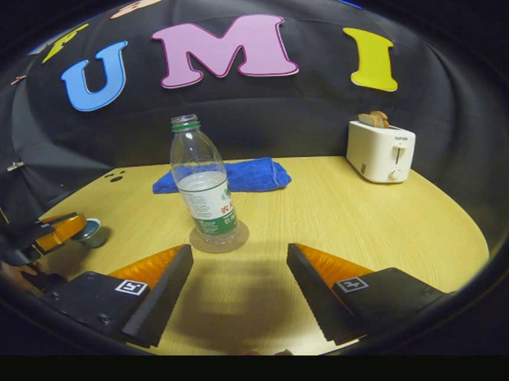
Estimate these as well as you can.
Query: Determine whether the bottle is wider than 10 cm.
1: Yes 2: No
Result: 2
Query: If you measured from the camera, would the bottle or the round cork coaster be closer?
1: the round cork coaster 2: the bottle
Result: 2
